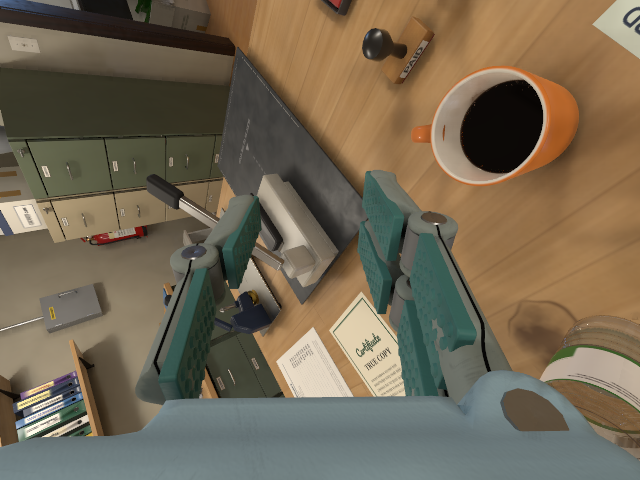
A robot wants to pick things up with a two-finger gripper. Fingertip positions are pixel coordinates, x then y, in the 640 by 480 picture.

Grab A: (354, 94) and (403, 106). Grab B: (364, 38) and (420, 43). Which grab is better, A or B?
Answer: B

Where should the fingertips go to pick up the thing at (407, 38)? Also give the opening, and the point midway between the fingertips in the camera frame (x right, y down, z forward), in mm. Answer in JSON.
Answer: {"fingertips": [[377, 65], [401, 27]], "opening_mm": 40, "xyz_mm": [71, -199, 302]}

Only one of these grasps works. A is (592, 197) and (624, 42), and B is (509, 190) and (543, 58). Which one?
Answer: B

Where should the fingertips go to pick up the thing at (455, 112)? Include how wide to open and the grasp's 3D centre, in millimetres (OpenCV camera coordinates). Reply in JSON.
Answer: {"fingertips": [[508, 181], [529, 69]], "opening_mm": 90, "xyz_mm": [172, -96, 252]}

